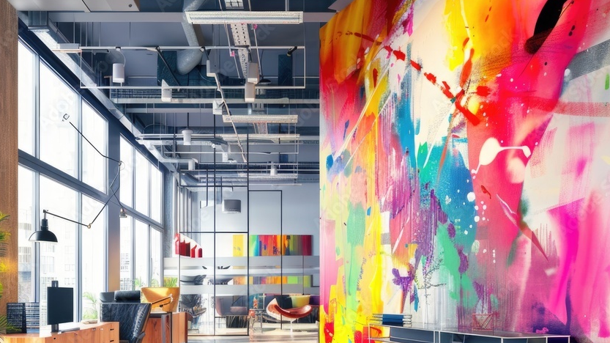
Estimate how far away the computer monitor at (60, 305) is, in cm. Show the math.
Edge pixels: (57, 286), (57, 324)
True size ≈ 34.3 cm
Size in pixels = 324 - 286 = 38 px
Focal length ≈ 610 px
Depth = focal length × true size / size in pixels = 610 × 34.3 / 38 = 550.6 cm
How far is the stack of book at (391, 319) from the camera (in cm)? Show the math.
Edge pixels: (372, 319), (411, 320)
True size ≈ 32.9 cm
Size in pixels = √((411 - 372)² + (320 - 319)²) = 39 px
Depth = focal length × true size / size in pixels = 610 × 32.9 / 39 = 514.6 cm
